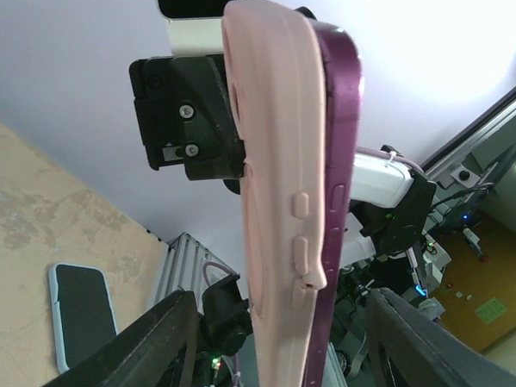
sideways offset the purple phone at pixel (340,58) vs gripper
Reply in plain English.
Best guess: 1.1 cm to the right.

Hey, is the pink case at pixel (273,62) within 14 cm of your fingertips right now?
yes

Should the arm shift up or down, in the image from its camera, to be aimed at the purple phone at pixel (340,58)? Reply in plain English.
Direction: up.

